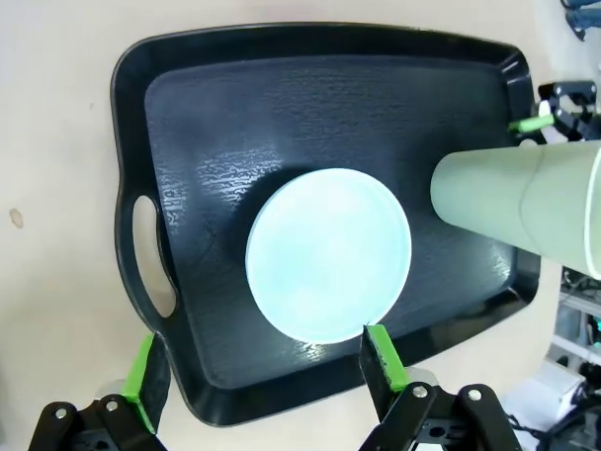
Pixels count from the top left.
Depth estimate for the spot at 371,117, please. 10.9 in
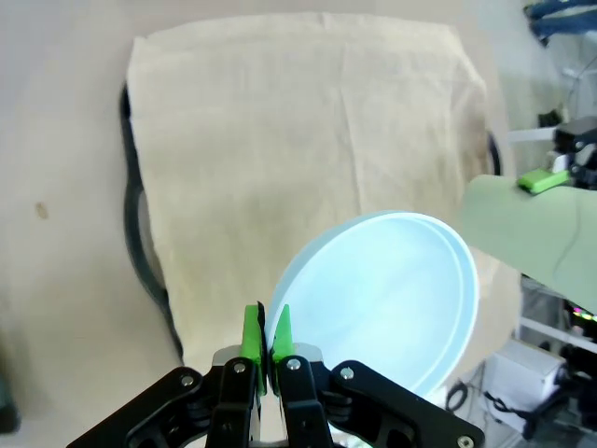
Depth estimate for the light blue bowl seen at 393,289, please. 6.9 in
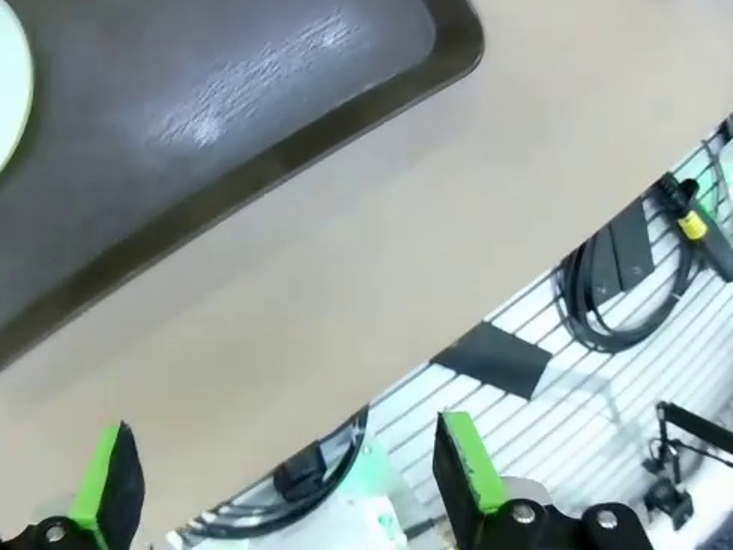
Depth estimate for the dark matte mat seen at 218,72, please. 11.4 in
